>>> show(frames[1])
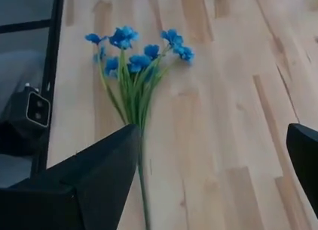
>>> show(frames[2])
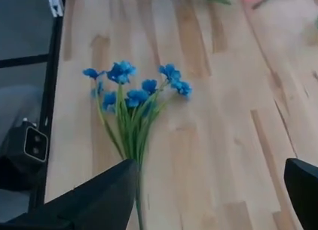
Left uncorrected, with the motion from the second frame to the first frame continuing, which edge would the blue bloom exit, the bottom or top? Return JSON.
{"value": "top"}
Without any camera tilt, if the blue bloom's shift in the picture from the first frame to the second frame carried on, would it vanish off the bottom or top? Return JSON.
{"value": "bottom"}
